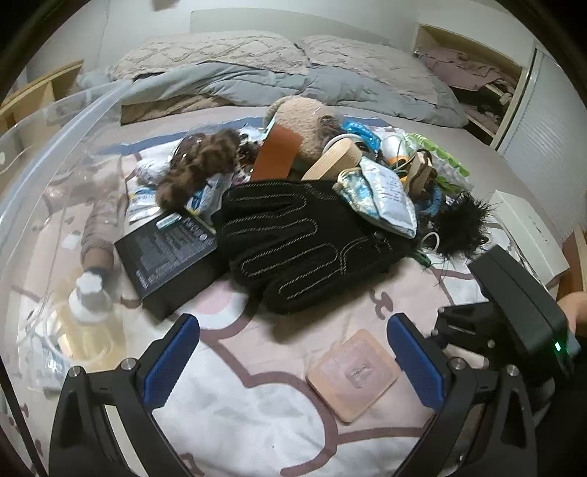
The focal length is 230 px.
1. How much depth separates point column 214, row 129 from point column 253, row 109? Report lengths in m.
Around 0.127 metres
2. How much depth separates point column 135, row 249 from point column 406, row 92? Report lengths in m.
Around 0.523 metres
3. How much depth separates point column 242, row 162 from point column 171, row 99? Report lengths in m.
Around 0.224 metres
